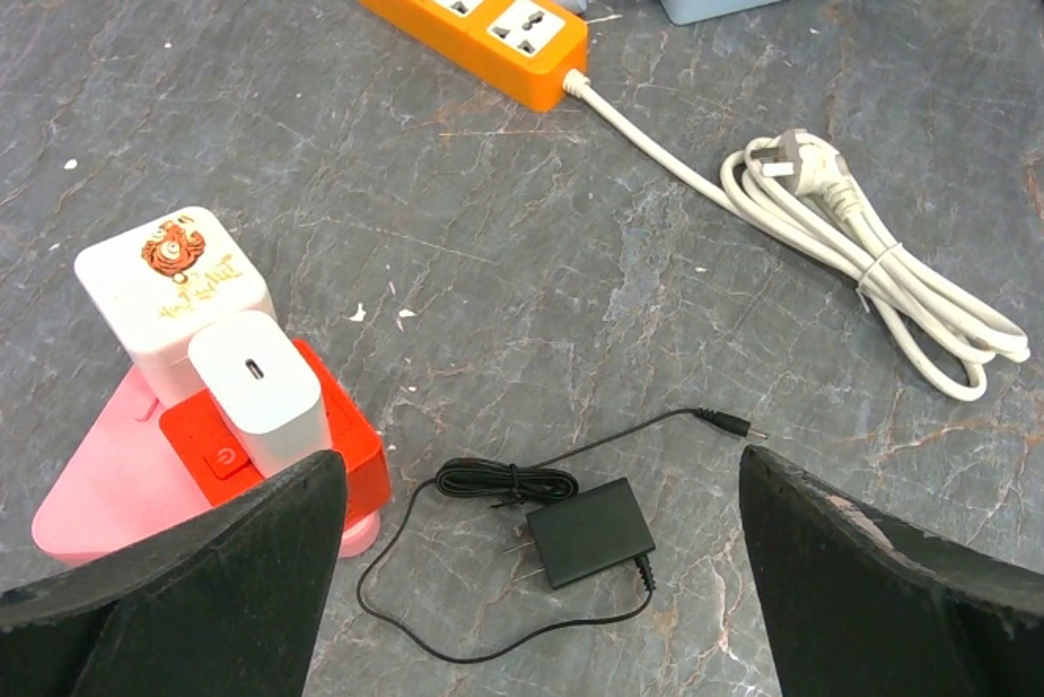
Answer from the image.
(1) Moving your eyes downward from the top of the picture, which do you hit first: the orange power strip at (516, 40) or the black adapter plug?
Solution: the orange power strip
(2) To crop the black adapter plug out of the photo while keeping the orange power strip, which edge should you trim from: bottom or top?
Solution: bottom
